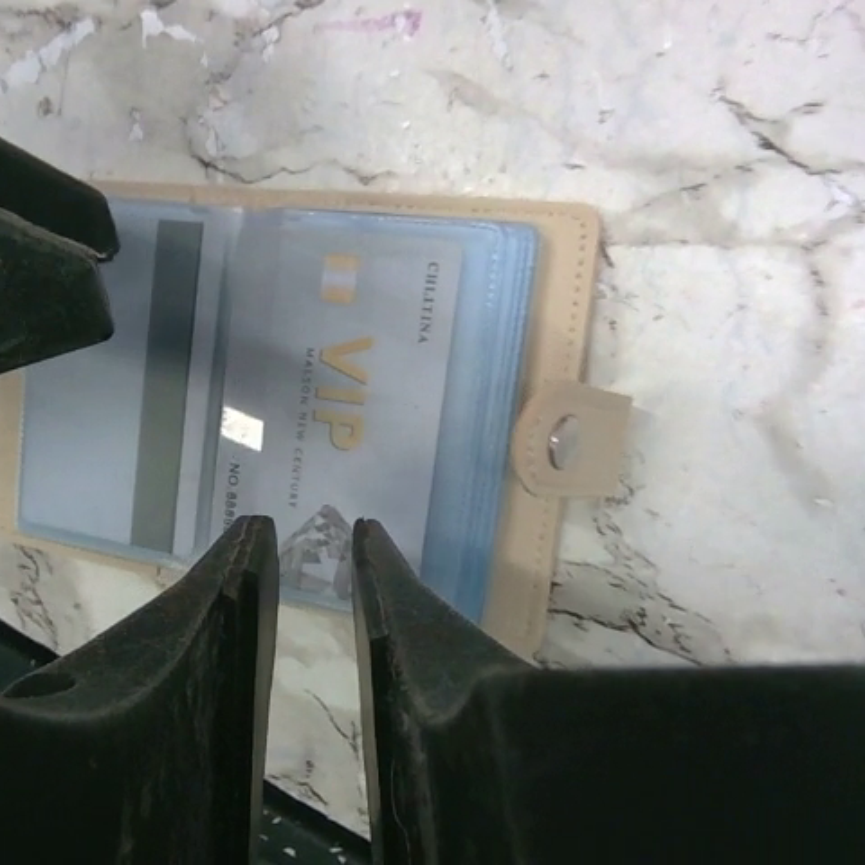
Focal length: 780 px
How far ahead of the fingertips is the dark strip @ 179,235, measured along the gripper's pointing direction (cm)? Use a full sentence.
The forward distance from the fingertips along the approach axis to the dark strip @ 179,235 is 8.4 cm.
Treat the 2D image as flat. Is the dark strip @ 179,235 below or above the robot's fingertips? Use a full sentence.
In the 2D image, the dark strip @ 179,235 is above the robot's fingertips.
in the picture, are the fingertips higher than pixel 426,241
No.
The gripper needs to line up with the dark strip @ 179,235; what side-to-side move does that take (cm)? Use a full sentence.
The left-right offset of the dark strip @ 179,235 with respect to the end effector is 3.5 cm left.
